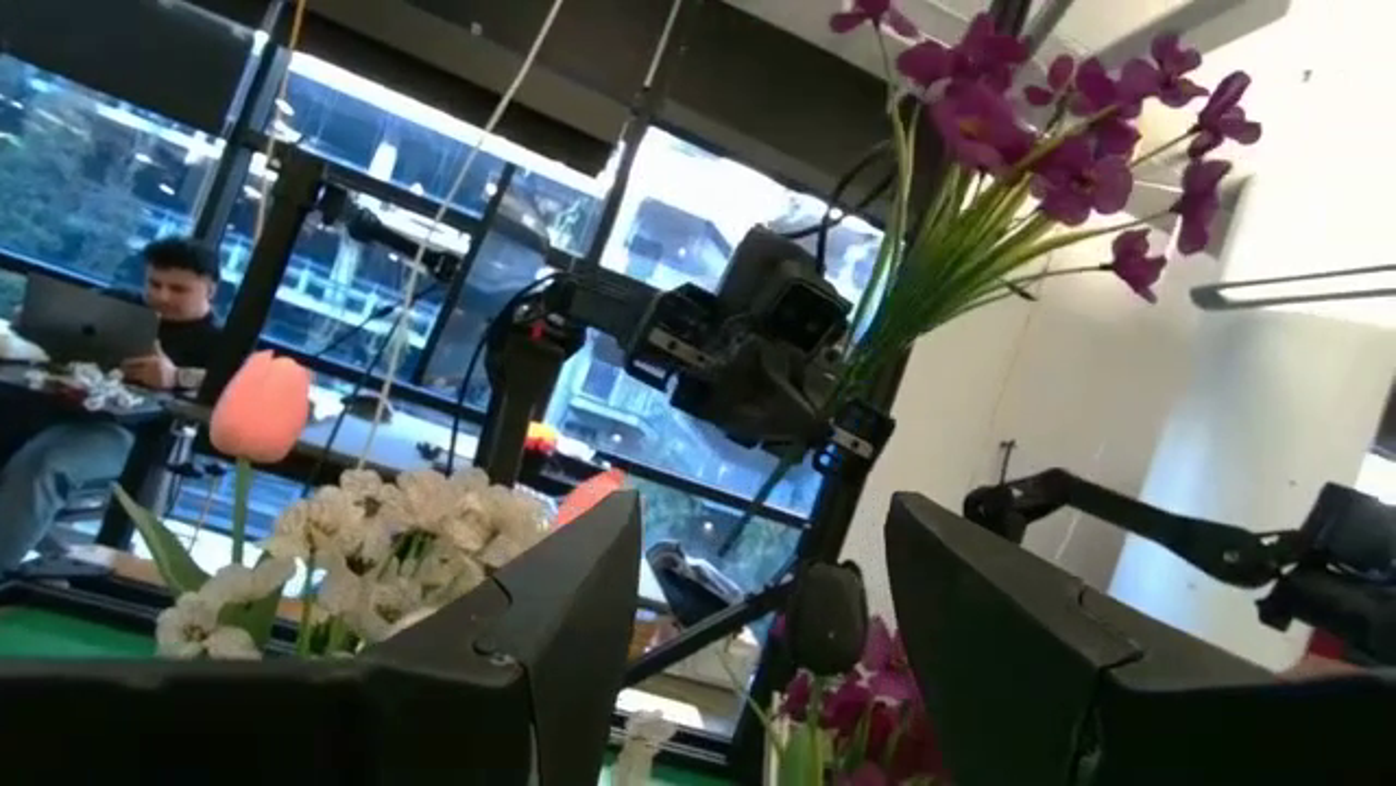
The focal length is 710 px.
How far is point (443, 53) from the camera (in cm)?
306.0
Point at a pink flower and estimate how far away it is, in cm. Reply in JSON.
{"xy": [265, 402], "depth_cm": 29.7}
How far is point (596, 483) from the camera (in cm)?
31.6
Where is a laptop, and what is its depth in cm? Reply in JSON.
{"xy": [90, 326], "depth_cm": 197.2}
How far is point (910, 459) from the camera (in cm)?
339.8
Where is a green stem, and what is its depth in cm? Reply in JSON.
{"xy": [245, 466], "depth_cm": 29.7}
